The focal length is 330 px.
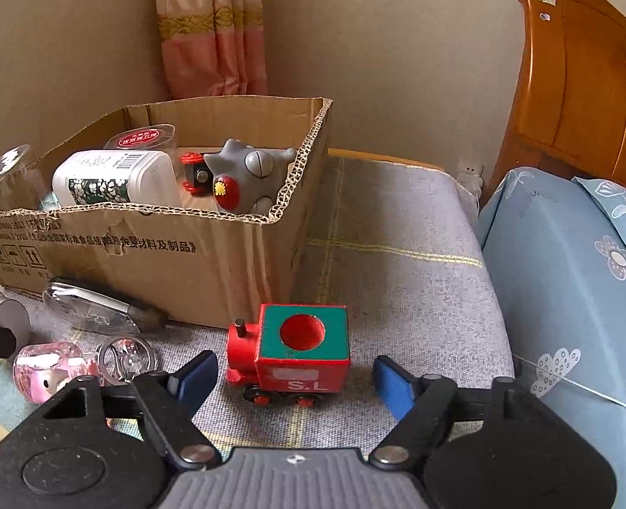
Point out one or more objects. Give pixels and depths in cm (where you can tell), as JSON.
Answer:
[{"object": "clear oval case", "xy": [99, 308]}, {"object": "red toy train", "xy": [303, 355], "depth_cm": 11.5}, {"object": "pink keychain", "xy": [53, 368], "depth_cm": 11.8}]

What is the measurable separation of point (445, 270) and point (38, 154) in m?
0.60

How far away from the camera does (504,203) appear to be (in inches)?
29.78

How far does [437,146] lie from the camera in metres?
0.96

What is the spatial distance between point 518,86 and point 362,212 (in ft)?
2.54

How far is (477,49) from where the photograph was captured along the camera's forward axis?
2.414ft

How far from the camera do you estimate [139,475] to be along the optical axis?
42 millimetres

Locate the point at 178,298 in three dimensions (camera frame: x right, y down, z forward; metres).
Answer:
(-0.068, 0.022, 0.158)

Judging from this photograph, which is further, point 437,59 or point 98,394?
point 437,59

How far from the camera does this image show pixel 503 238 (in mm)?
728

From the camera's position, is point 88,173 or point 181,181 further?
point 181,181

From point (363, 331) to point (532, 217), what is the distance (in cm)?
62.2

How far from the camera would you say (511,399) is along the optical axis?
7.3 cm

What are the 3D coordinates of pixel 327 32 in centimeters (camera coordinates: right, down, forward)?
(5.1, -65.3, 80.4)

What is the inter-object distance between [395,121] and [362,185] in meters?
0.75

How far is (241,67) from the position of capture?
26.45 inches

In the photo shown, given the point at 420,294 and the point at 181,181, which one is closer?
the point at 420,294

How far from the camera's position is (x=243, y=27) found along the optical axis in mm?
622
